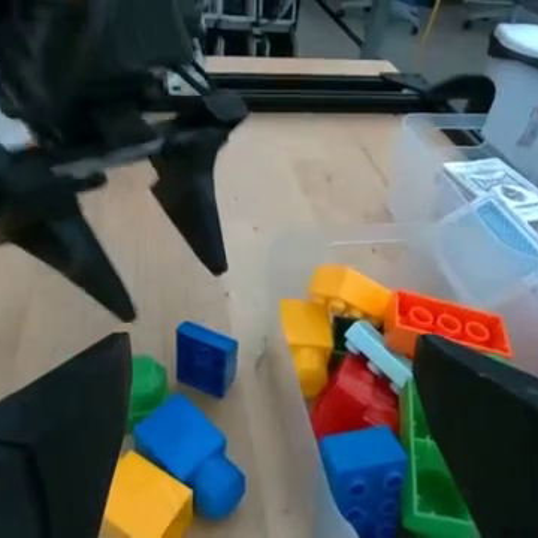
1. Is the orange block at (423, 314) neither left of the centre nor in the exact middle of the photo?
A) yes B) no
A)
2. From the camera's spot, on which side of the small blue block at (206, 350) should I tell someone to look for the orange block at (423, 314), left or right?
A) right B) left
A)
3. To move the green block at (435, 516) off the picture by the shortest route, should it be slid left or right?
A) right B) left
A)
4. If I put my fingers on the left side of the green block at (435, 516), from the camera's view, are they between the green block at (435, 516) and the small blue block at (206, 350)?
A) yes B) no
A)
